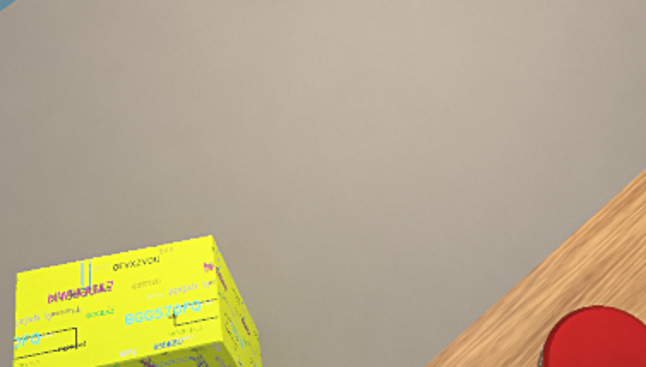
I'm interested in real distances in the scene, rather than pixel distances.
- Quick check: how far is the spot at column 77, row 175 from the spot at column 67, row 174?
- Roughly 0.3 inches.
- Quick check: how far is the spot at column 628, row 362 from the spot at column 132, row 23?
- Roughly 20.1 inches.
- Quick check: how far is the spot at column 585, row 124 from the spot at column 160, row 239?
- Roughly 14.0 inches.
